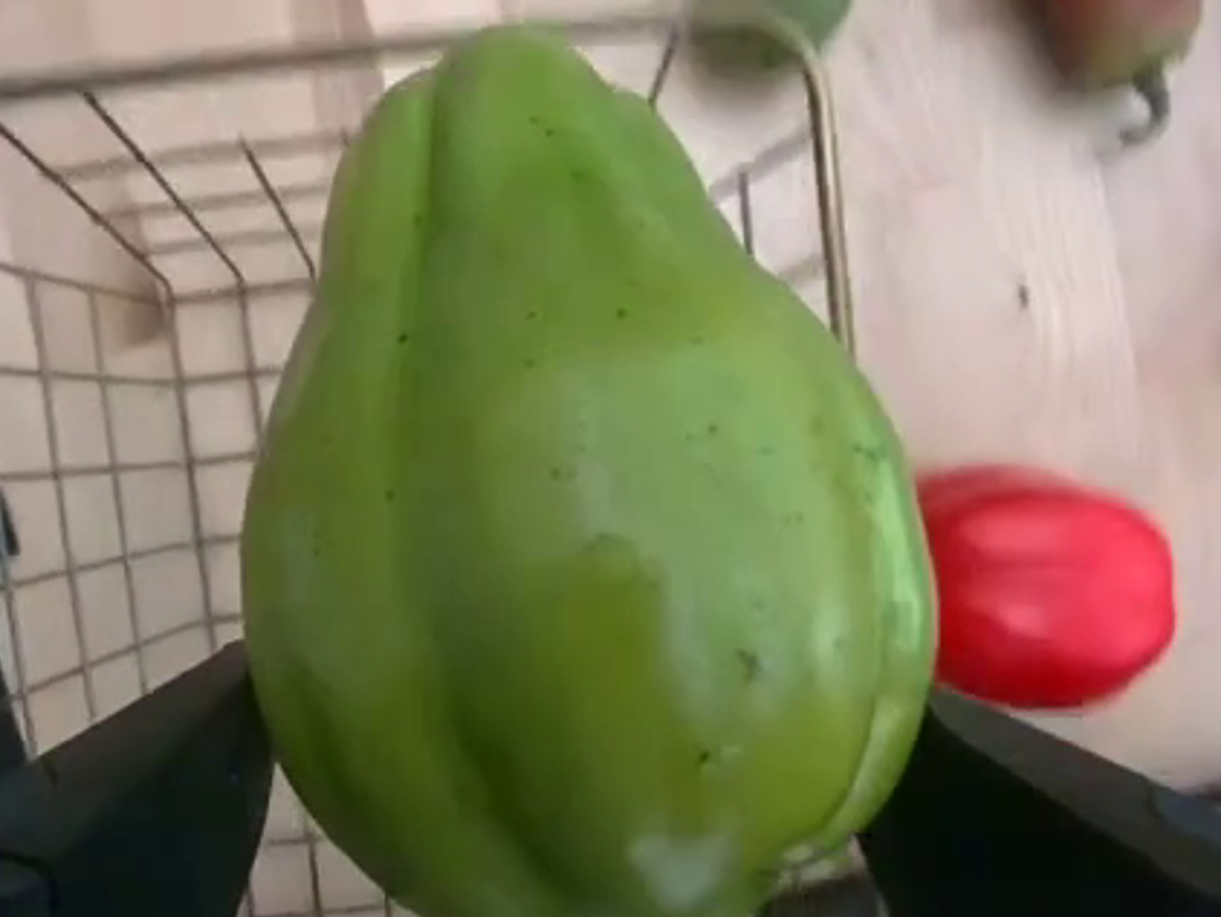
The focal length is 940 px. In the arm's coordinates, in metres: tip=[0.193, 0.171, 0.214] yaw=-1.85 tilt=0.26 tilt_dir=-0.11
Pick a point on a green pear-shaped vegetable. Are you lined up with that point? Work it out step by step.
Green pear-shaped vegetable: at (583, 522)
Spot straight below the gripper: (576, 684)
Gap right in the image ≈ -0.002 m
Gap up in the image ≈ 0.021 m
Image right, in the arm's axes = (cos(yaw), sin(yaw)) = (cos(-1.85), sin(-1.85)) = (-0.276, -0.961)
Image up, in the arm's axes = (-sin(yaw), cos(yaw)) = (0.961, -0.276)
Move = gap right · image right + gap up · image up = -0.002 · (-0.276, -0.961) + 0.021 · (0.961, -0.276) = (0.021, -0.004) m
New position = tip + move = (0.193, 0.171) + (0.021, -0.004) = (0.214, 0.167) m
Length of the move = √(0.021² + (-0.004)²) = 0.021 m
Lined up (within 0.02 m)? 0.021 ≥ 0.02, so no
